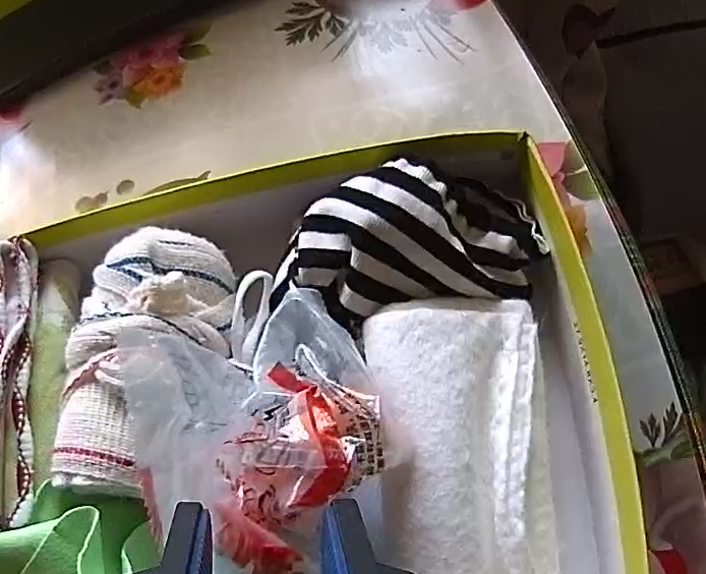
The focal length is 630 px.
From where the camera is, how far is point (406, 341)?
162 millimetres

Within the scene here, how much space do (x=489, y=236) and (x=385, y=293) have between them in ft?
0.115

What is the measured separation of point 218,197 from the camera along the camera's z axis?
0.191m

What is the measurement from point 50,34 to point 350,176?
201 mm

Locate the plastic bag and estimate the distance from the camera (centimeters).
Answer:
[293,462], 12.7 centimeters

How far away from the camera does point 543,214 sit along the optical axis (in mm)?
180

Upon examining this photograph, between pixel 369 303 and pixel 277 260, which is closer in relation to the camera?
pixel 369 303

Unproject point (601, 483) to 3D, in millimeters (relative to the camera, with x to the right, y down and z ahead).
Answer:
(68, 50, 152)

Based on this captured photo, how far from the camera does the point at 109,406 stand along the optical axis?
149 millimetres

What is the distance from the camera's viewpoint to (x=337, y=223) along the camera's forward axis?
0.170 meters

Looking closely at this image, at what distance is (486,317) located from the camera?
0.170 m

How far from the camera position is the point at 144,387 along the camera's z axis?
0.484 ft

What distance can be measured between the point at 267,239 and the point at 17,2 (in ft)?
0.771

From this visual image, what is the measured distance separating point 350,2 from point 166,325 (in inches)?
7.21

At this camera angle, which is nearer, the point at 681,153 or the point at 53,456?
the point at 53,456

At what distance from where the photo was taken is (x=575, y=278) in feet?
0.541

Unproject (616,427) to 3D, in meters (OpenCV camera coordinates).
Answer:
(0.067, 0.033, 0.145)

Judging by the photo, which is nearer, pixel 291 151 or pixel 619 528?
pixel 619 528
